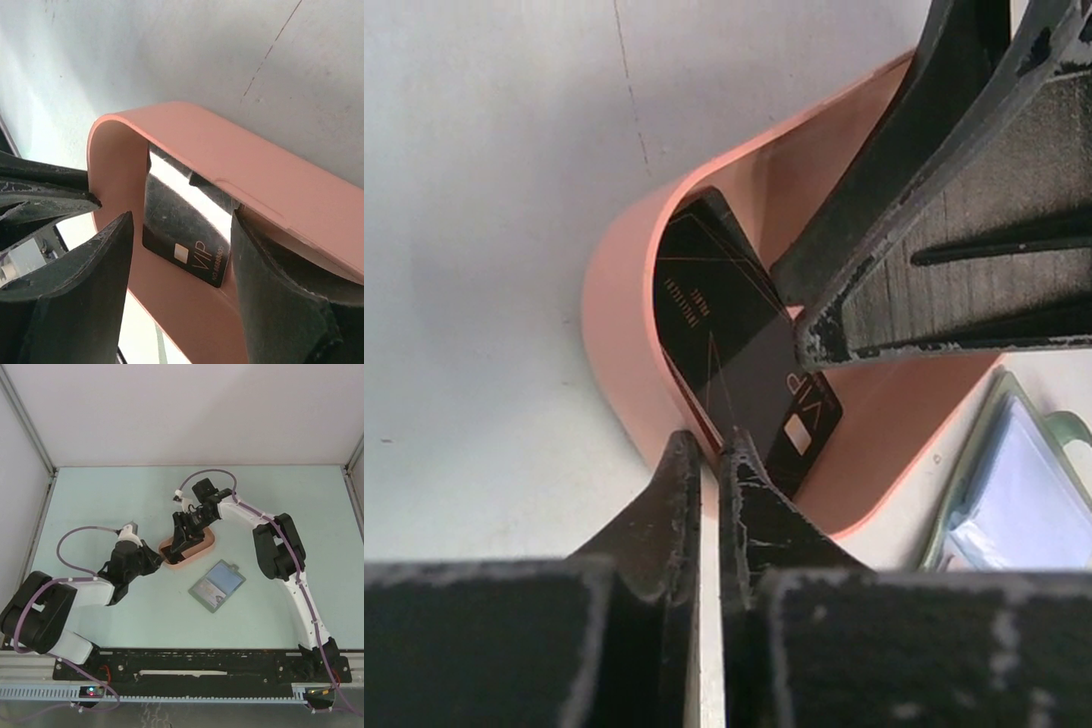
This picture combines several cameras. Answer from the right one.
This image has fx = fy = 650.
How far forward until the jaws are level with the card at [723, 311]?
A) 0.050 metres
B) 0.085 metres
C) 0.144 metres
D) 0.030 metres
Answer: A
